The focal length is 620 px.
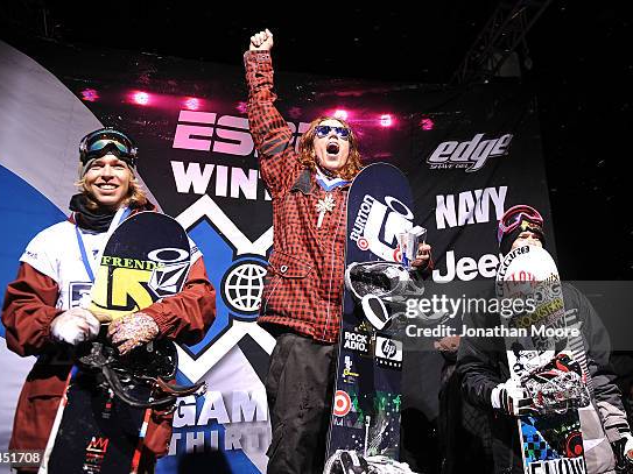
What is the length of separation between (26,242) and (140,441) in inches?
64.0

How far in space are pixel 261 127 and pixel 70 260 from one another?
1.07 m

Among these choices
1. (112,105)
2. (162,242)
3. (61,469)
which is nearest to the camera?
(61,469)

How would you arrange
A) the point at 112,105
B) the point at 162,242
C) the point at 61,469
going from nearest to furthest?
1. the point at 61,469
2. the point at 162,242
3. the point at 112,105

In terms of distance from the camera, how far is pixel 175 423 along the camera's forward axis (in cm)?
354

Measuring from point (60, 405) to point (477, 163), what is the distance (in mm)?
3008

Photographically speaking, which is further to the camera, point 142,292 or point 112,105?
point 112,105

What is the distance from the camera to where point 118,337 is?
252 centimetres

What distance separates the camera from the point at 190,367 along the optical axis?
3658 mm

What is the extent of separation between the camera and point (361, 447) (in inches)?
99.9

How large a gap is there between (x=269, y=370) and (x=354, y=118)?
2.25 meters

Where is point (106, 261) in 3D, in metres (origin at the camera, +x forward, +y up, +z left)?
(2.68, -0.10, 0.90)

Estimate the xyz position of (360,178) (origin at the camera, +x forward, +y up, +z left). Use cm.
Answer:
(288, 27, -21)

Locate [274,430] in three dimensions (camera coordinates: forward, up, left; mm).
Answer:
(2480, -770, 167)

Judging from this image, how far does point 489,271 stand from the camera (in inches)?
159

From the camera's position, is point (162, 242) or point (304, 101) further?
point (304, 101)

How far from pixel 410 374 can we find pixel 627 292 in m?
1.88

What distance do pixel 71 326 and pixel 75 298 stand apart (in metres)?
0.29

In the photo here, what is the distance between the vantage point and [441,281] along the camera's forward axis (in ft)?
13.3

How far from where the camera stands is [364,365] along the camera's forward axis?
2.61 metres

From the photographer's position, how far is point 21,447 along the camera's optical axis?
8.60ft

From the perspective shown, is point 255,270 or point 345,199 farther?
point 255,270

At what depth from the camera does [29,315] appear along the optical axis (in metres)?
2.64
